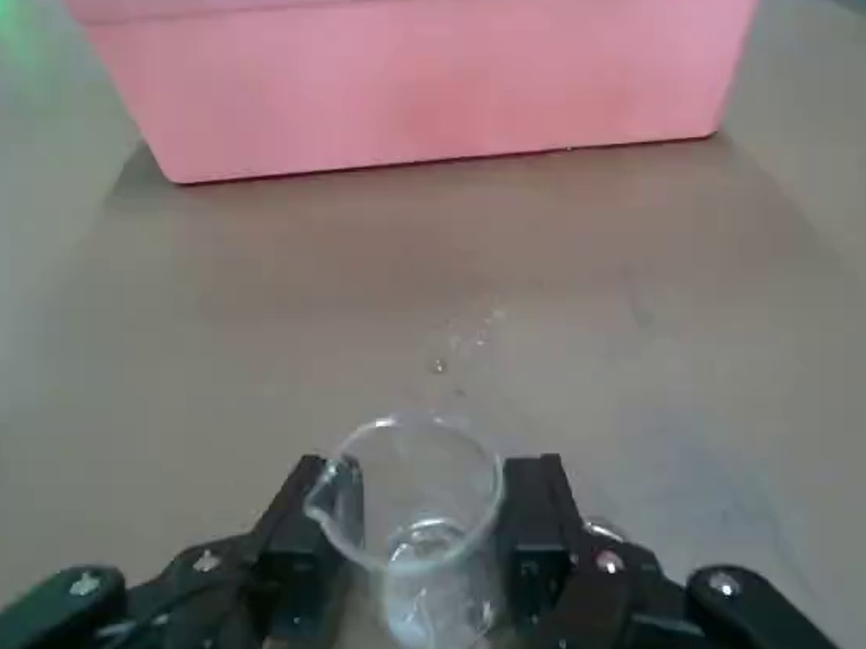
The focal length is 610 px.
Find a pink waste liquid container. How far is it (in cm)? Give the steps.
Location: (272, 38)
Edge pixels: (94, 43), (743, 43)
Size in pixels = 743 − 94 = 649 px
Actual size ≈ 29.9 cm
Distance from the camera = focal length × actual size / size in pixels = 610 × 29.9 / 649 = 28.1 cm
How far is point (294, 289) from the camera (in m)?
0.254
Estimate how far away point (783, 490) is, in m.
0.173
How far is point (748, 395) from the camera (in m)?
0.199
